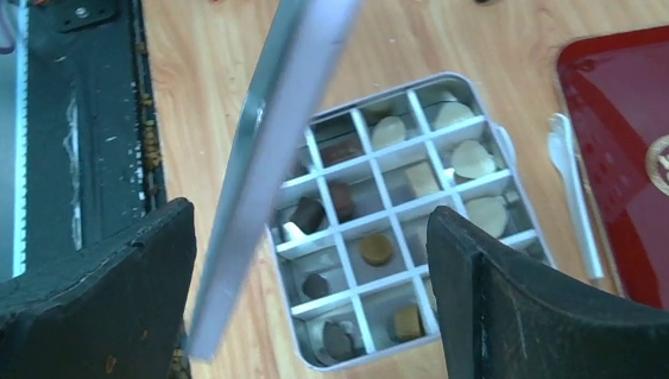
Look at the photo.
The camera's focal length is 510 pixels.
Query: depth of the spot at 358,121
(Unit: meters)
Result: 0.399
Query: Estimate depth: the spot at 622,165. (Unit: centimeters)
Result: 40.5
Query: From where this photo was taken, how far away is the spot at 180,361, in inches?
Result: 16.8
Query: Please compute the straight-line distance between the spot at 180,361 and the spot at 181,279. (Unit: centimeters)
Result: 32.6
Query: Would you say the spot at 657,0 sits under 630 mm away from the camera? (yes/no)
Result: Yes.
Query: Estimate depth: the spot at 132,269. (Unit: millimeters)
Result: 103
